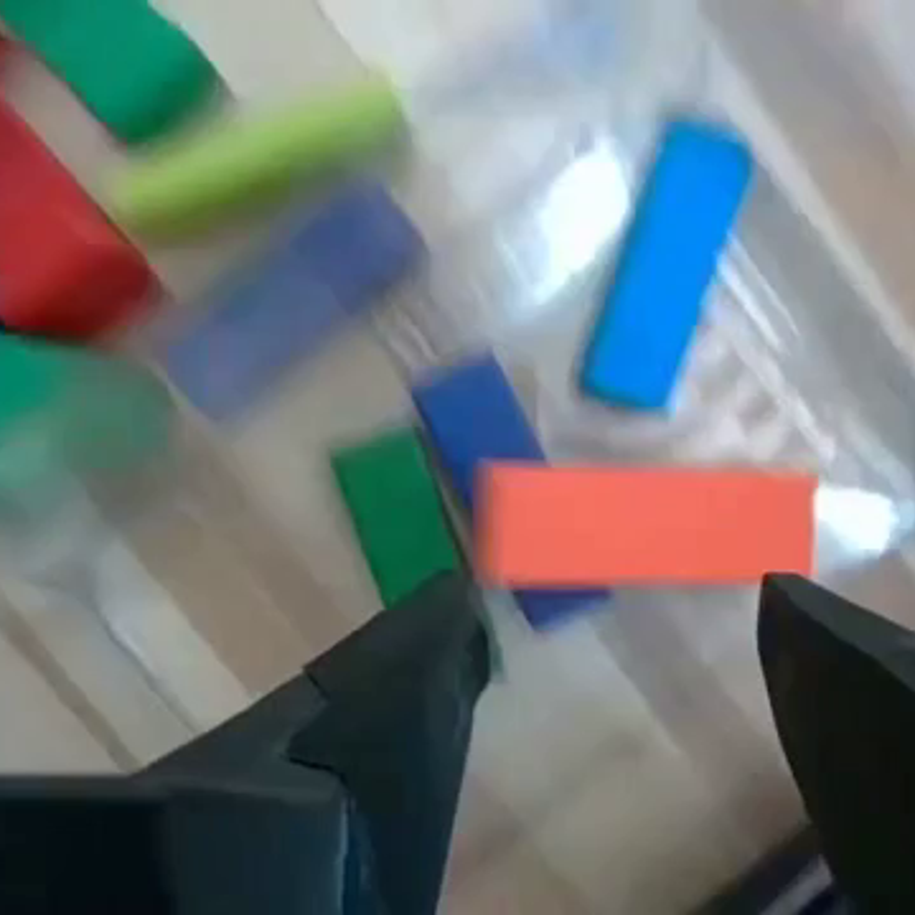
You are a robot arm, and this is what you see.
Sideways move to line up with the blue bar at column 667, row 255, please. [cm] right: 2.2
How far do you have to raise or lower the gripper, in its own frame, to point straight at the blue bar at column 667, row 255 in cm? up: 3.0
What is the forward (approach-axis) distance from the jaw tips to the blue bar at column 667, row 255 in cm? 13.4
